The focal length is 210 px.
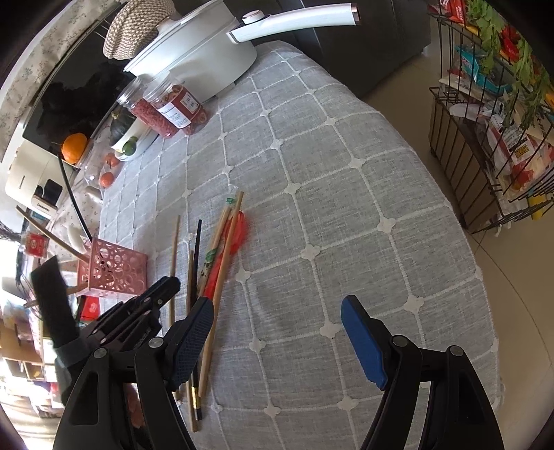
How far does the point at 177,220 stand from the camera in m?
0.272

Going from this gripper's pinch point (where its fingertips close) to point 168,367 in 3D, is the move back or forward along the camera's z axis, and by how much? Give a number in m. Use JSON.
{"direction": "back", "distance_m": 0.066}

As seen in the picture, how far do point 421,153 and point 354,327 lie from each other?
0.574 metres

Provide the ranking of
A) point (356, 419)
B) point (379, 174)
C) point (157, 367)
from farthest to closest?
point (379, 174) → point (356, 419) → point (157, 367)

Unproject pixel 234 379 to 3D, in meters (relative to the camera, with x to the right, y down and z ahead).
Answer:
(-0.045, 0.139, 0.183)

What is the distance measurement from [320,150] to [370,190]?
0.073 metres

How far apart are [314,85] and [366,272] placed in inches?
10.12

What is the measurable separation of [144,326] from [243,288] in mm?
105

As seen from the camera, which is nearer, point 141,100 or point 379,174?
point 379,174

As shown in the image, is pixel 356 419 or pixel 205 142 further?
pixel 205 142

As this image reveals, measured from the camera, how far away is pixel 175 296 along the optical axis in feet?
0.787

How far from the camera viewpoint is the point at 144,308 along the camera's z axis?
15.2cm

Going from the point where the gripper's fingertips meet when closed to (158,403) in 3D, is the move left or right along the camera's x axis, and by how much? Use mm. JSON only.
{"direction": "left", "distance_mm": 38}

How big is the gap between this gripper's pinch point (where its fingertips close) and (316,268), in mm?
64

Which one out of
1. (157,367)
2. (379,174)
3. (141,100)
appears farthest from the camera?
(141,100)

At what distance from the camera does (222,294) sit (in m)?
0.214

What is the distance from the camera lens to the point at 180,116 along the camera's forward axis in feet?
0.890

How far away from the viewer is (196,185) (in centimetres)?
27.4

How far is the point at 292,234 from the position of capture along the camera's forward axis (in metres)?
0.200

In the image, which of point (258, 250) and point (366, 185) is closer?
point (366, 185)

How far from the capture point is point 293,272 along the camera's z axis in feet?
0.623

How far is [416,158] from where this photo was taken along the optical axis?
0.169m

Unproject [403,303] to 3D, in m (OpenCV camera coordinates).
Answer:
(0.098, 0.047, 0.143)

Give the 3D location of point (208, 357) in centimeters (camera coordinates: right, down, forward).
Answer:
(-7.6, 12.3, 19.8)

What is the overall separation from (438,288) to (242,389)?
0.203 metres

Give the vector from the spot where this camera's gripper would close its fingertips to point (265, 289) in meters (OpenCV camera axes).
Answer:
(-0.014, 0.006, 0.067)

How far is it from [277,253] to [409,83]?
0.809m
